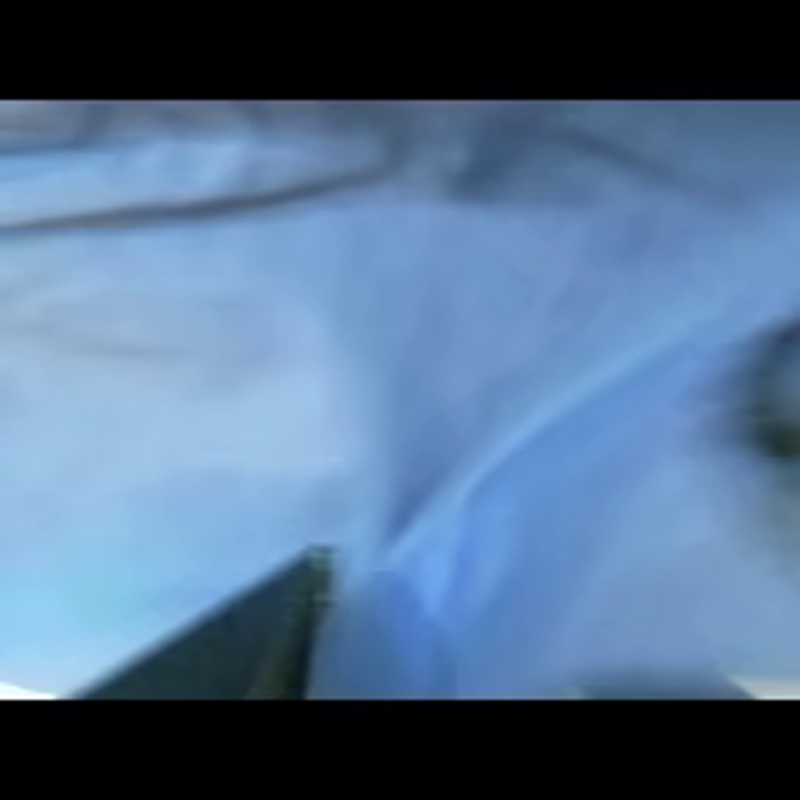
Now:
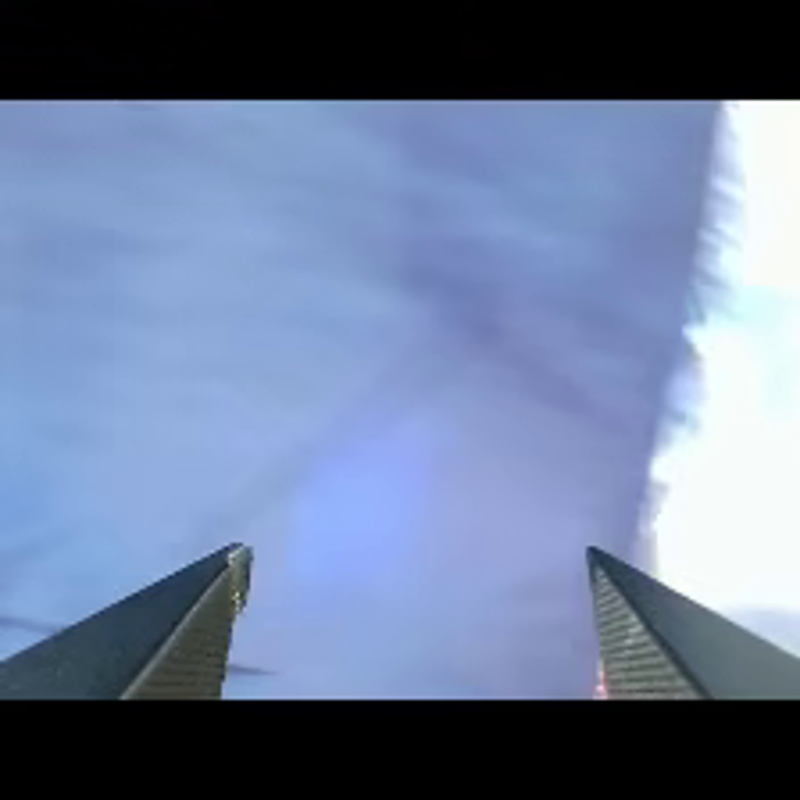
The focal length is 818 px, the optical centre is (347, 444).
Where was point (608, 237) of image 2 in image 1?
out of view
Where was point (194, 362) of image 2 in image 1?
out of view
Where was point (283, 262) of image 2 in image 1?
out of view
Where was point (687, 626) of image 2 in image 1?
on the gripper
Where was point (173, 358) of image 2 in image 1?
out of view
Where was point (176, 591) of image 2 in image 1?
on the gripper
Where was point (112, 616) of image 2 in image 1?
on the gripper
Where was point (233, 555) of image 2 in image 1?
on the gripper
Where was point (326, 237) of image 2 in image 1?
out of view
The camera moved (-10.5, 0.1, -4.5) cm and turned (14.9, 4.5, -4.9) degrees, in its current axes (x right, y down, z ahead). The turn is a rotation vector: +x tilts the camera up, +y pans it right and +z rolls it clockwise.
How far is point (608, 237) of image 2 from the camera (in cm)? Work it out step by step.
In image 1: out of view, so can't triangulate
Depth ≈ 24.7 cm
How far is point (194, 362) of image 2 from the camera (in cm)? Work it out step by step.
In image 1: out of view, so can't triangulate
Depth ≈ 29.1 cm
